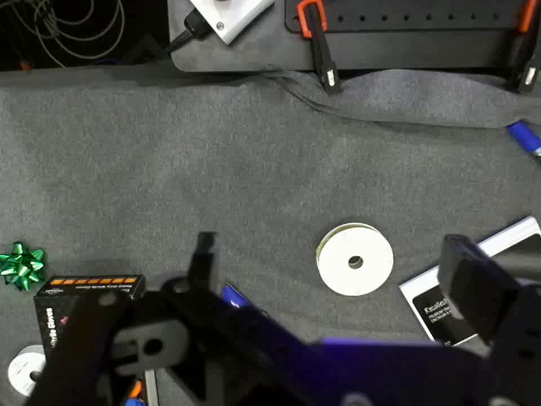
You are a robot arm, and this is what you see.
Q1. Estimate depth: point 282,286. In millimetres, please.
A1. 601

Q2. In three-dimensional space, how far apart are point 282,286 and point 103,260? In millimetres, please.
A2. 258

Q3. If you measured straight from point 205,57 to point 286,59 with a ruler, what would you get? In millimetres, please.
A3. 102

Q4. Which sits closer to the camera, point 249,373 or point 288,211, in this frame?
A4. point 249,373

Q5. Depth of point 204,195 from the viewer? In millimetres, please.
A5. 559

